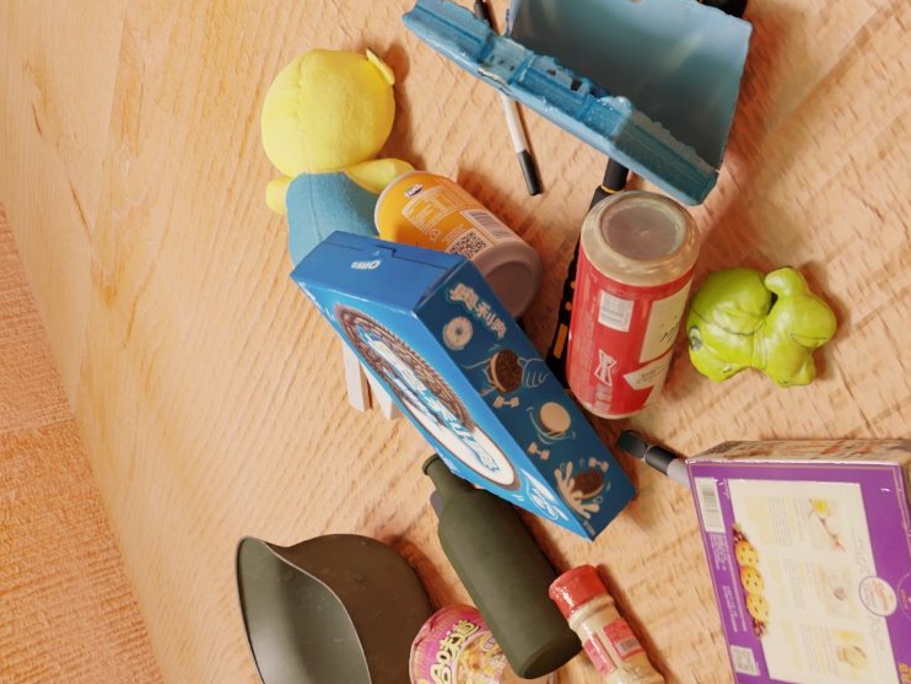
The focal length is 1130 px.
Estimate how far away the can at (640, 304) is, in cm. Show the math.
Edge pixels: (649, 191), (607, 419)
Physical size ≈ 14.2 cm
Size in the image = sqrt((649 - 607)^2 + (419 - 191)^2) = 232 px
Distance from the camera = focal length * physical size / size in the image = 1130 * 14.2 / 232 = 69.2 cm
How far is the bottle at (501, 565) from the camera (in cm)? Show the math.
Edge pixels: (435, 454), (562, 667)
Physical size ≈ 20.9 cm
Size in the image = sqrt((562 - 435)^2 + (667 - 454)^2) = 248 px
Distance from the camera = focal length * physical size / size in the image = 1130 * 20.9 / 248 = 95.2 cm
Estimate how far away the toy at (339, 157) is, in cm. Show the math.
Edge pixels: (299, 55), (299, 263)
Physical size ≈ 18.1 cm
Size in the image = 263 - 55 = 208 px
Distance from the camera = focal length * physical size / size in the image = 1130 * 18.1 / 208 = 98.3 cm
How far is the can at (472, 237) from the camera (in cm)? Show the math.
Edge pixels: (383, 189), (540, 284)
Physical size ≈ 14.2 cm
Size in the image = sqrt((540 - 383)^2 + (284 - 189)^2) = 184 px
Distance from the camera = focal length * physical size / size in the image = 1130 * 14.2 / 184 = 87.2 cm
